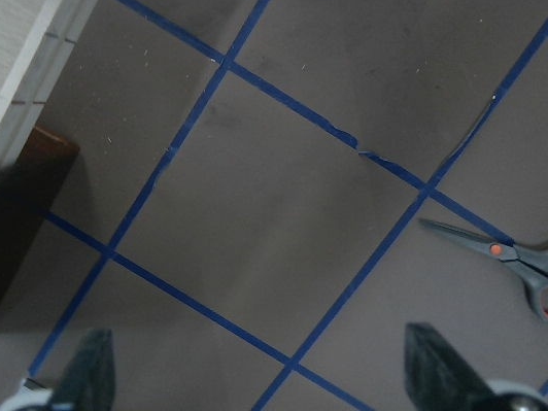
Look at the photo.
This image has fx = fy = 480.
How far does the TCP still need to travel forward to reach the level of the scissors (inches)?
12.3 in.
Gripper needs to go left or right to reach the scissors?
Right.
